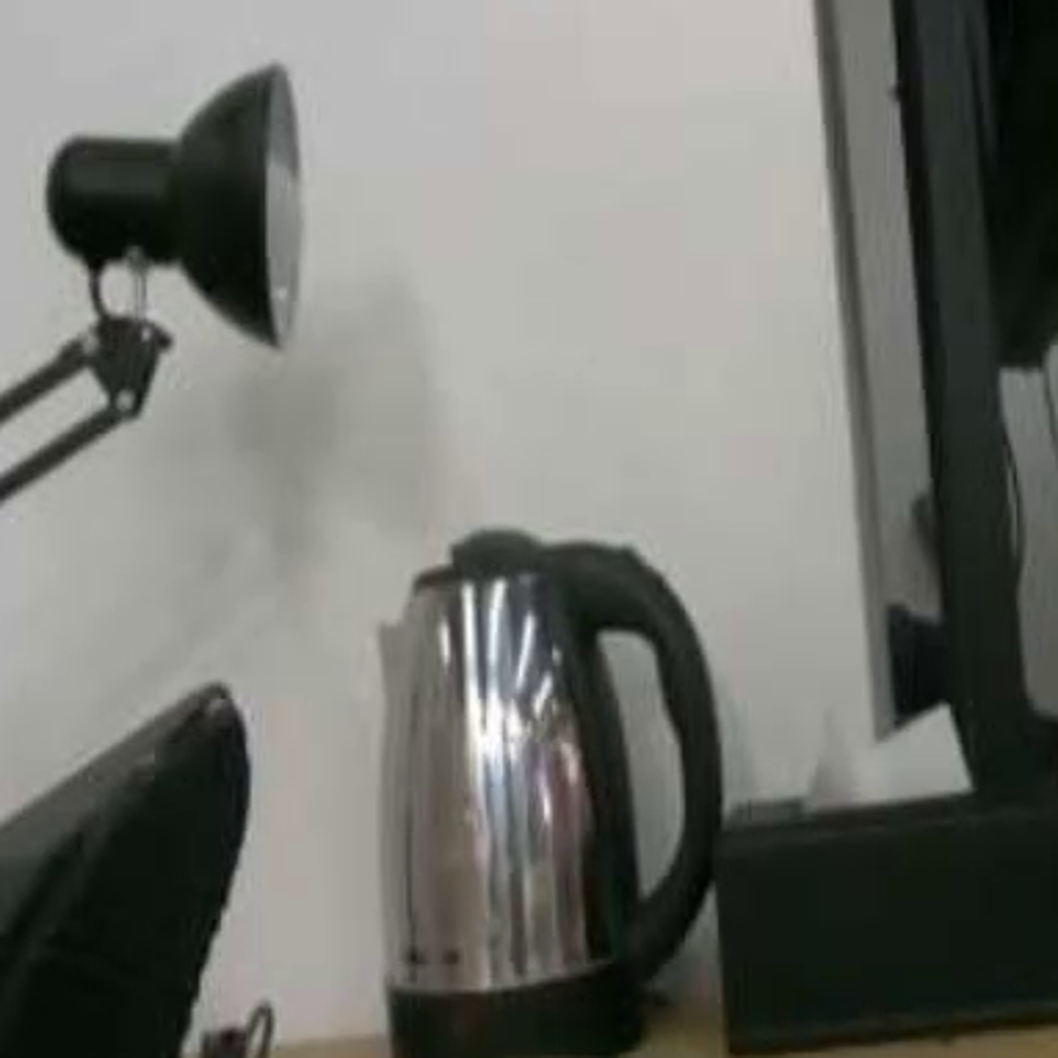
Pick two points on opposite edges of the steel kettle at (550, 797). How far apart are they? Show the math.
Actual size ~ 19.6 cm
Edges: (381, 804), (718, 792)
Size in pixels = sqrt((718 - 381)**2 + (804 - 792)**2) = 337 px
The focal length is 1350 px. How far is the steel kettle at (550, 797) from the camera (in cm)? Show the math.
Depth = focal length * actual size / size in pixels = 1350 * 19.6 / 337 = 78.5 cm
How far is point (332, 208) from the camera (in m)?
0.94
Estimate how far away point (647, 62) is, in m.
0.91
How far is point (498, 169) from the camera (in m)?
0.93
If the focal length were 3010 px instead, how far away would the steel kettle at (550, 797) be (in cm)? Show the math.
Depth = focal length * actual size / size in pixels = 3010 * 19.6 / 337 = 175.1 cm
